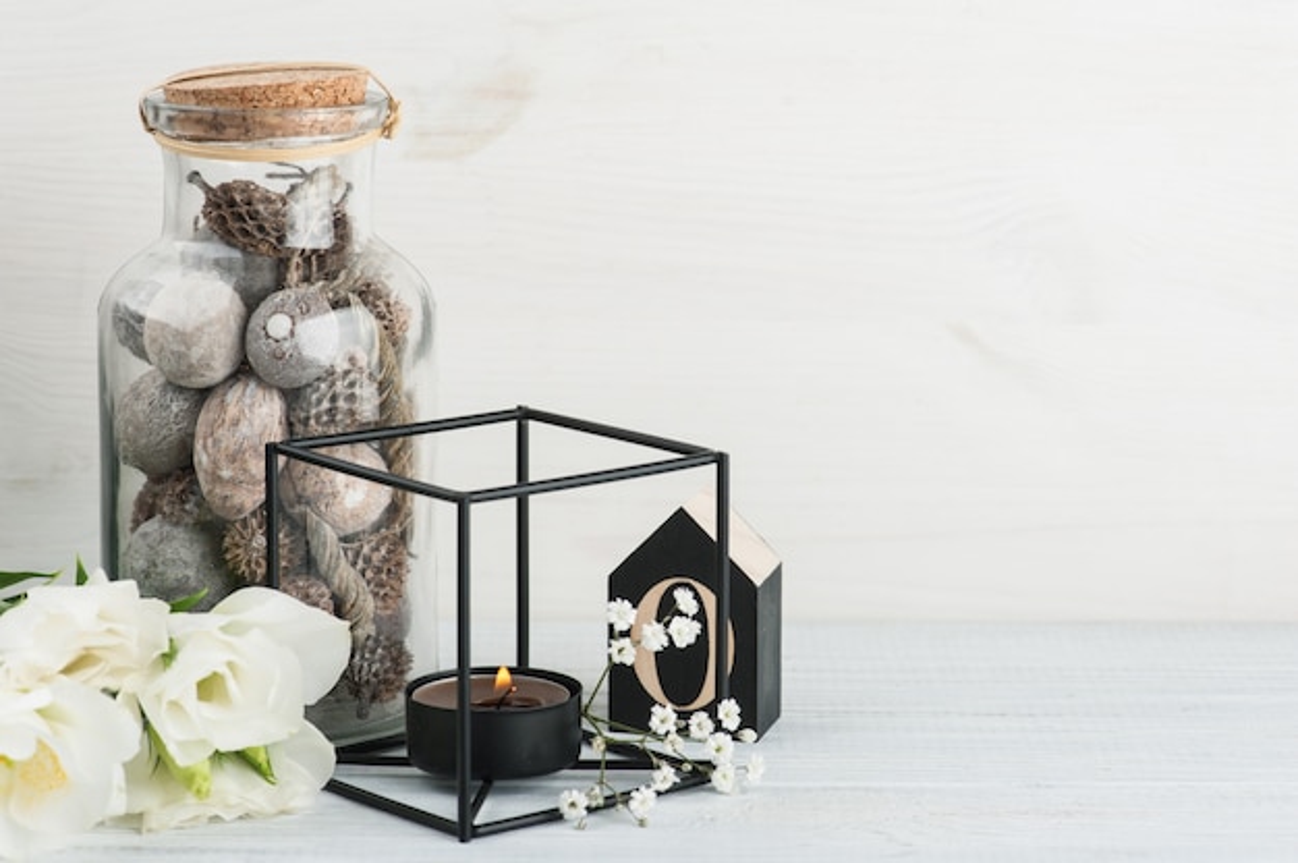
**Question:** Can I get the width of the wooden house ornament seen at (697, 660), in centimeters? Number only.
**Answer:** 4.8

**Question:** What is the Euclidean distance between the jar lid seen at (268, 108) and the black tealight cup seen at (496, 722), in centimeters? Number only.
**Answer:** 17.9

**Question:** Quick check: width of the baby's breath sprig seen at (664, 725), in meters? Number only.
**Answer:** 0.046

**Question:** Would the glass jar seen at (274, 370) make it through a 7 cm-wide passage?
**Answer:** No

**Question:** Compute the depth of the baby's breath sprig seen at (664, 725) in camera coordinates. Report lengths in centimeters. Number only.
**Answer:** 75.9

